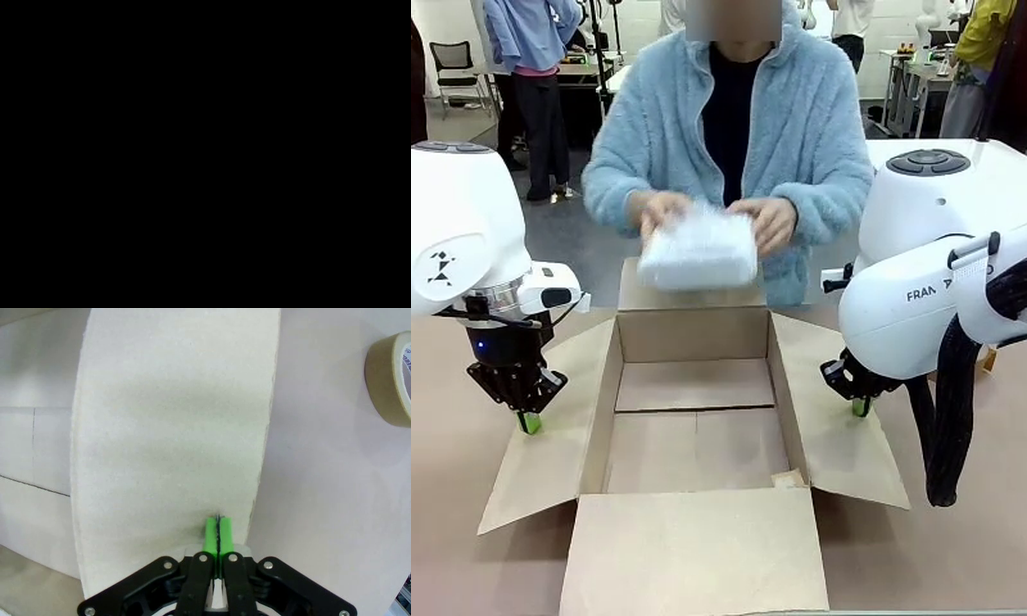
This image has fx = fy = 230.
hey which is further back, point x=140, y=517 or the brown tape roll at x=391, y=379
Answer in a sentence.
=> Between point x=140, y=517 and the brown tape roll at x=391, y=379, the one lying at greater depth is the brown tape roll at x=391, y=379.
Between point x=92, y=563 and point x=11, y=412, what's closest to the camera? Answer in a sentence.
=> Looking at point x=92, y=563 and point x=11, y=412, the camera sits closer to point x=92, y=563.
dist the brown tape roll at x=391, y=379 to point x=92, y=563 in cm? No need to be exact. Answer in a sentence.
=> The brown tape roll at x=391, y=379 and point x=92, y=563 are 30 cm apart.
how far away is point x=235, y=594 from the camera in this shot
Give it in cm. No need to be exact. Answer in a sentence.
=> The range from the camera to point x=235, y=594 is 8 cm.
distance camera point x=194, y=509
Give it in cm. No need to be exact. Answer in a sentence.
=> Point x=194, y=509 is at a depth of 13 cm.
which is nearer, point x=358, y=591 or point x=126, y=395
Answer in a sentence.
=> Of point x=358, y=591 and point x=126, y=395, the lower depth value goes to point x=126, y=395.
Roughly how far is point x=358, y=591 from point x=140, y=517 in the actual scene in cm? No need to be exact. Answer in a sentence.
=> The 3D distance between point x=358, y=591 and point x=140, y=517 comes to 34 cm.
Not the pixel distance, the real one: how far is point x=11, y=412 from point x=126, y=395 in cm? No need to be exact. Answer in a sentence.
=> Measured point to point, point x=11, y=412 and point x=126, y=395 are 23 cm apart.
